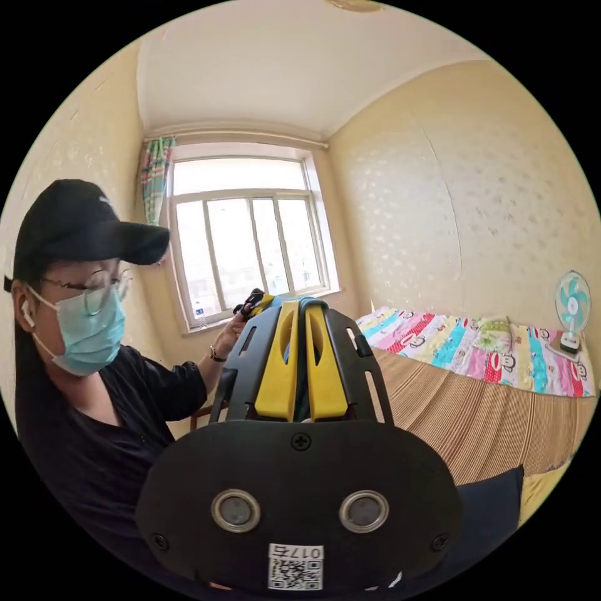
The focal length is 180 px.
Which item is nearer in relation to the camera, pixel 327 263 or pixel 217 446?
pixel 217 446

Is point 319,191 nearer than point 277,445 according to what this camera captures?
No

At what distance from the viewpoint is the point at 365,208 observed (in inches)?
72.56

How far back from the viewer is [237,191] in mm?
1764

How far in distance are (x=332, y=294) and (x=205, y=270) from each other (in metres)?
1.527

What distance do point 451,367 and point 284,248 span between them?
6.576 feet

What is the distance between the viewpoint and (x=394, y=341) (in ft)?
4.141

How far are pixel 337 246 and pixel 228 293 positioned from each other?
146.4cm

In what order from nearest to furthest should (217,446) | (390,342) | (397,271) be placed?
1. (217,446)
2. (390,342)
3. (397,271)

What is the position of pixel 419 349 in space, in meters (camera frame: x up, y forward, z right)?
(-0.297, 1.063, 0.835)

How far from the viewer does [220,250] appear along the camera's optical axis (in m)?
1.775

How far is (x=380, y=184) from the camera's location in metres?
1.569

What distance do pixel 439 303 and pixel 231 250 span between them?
2274 mm

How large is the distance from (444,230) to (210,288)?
2.399 meters

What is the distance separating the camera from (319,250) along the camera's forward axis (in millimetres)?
2252

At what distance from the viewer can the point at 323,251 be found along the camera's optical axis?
225.0cm

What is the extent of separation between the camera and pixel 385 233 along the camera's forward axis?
1.749 m

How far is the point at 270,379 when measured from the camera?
7.0cm

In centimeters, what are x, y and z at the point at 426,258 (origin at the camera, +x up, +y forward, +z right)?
(47.9, 144.4, 123.3)

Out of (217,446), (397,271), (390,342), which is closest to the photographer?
(217,446)

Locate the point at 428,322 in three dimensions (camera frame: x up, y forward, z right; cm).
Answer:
(-14.0, 137.7, 117.8)

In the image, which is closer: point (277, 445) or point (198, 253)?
point (277, 445)

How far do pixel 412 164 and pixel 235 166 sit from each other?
2.019 m
